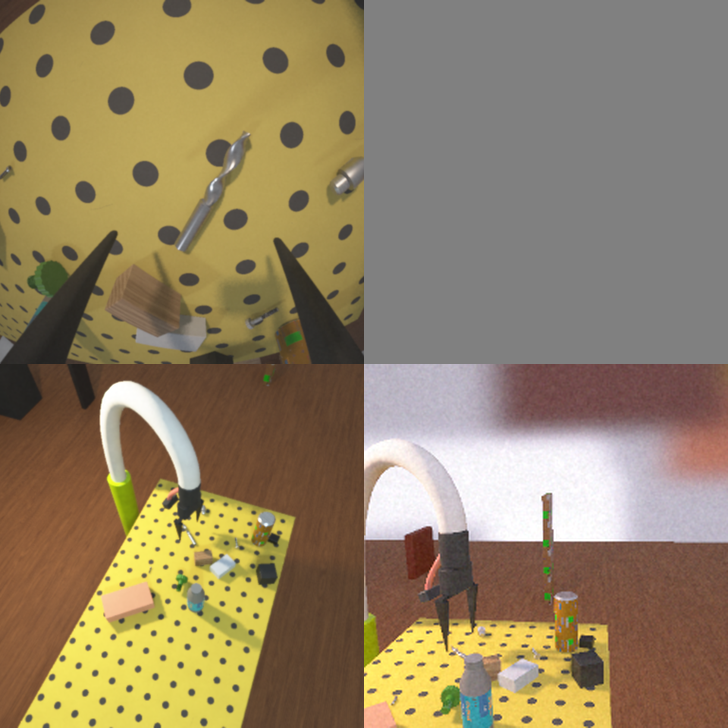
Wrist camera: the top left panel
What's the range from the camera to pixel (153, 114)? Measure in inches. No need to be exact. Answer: Close to 5 in.
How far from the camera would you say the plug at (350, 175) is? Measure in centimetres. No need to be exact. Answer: It's 12 cm away.
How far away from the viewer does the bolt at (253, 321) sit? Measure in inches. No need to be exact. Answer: Estimated at 8 in.
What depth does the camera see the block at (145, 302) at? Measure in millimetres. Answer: 148 mm or so.
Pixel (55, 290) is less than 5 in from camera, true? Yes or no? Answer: No.
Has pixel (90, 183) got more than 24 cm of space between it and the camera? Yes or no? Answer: No.
